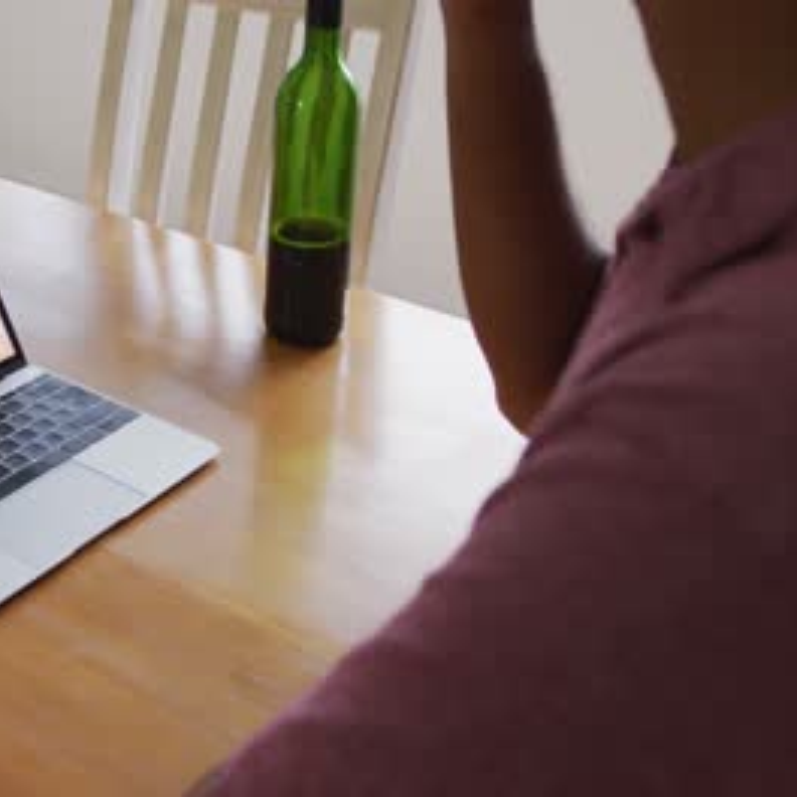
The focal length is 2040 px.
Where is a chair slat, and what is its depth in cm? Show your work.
Location: (264, 128)
Endpoints: (246, 249), (282, 13)
Size in the image = √((282 − 246)² + (249 − 13)²) = 239 px
True size ≈ 23.5 cm
Distance from the camera = focal length × true size / size in the image = 2040 × 23.5 / 239 = 200.6 cm
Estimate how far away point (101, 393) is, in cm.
157.8
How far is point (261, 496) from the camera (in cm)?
145.7
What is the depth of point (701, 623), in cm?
86.4
